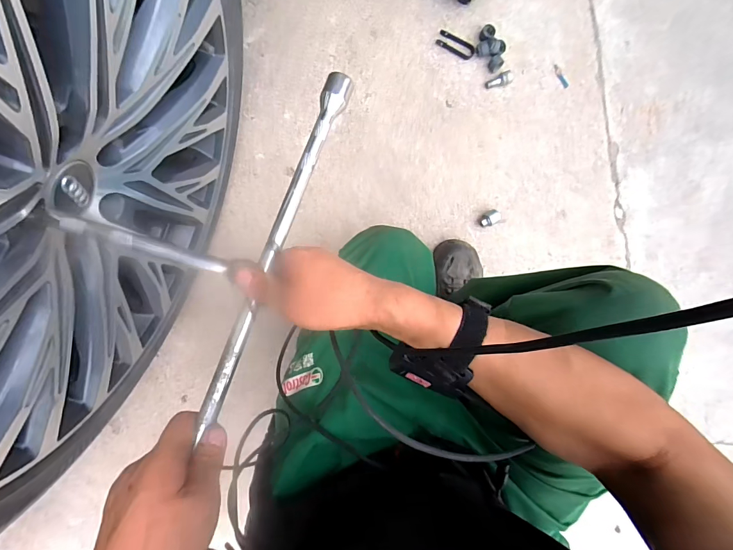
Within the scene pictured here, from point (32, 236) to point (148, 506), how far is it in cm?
24.2

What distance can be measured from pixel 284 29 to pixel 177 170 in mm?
348

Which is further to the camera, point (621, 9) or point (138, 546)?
point (621, 9)

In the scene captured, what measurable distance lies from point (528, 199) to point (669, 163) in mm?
320

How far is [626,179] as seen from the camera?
2.544 ft

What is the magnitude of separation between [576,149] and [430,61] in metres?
0.35

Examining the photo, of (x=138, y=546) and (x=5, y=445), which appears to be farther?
(x=5, y=445)

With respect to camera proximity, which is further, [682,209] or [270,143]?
[682,209]

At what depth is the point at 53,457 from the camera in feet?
1.29

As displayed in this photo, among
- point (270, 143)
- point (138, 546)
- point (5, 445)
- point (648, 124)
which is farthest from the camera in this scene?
point (648, 124)

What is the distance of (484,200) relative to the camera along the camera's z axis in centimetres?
75.0

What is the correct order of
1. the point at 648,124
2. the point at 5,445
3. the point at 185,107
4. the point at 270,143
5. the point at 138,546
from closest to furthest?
1. the point at 138,546
2. the point at 5,445
3. the point at 185,107
4. the point at 270,143
5. the point at 648,124

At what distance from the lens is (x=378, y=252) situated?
52.2cm

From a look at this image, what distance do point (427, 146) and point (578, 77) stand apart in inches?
13.15

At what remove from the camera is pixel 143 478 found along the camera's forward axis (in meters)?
0.26

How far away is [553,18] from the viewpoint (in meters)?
0.72

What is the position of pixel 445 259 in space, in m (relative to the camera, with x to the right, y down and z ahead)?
(0.152, -0.030, 0.713)

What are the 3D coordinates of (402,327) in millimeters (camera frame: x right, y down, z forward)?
(28, 41, 288)

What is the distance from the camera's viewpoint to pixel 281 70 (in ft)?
2.23

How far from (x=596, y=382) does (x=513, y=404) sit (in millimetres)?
59

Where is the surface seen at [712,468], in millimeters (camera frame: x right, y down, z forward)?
(224, 126, 240)

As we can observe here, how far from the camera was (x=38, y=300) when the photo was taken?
1.078ft

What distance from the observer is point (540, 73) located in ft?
2.40
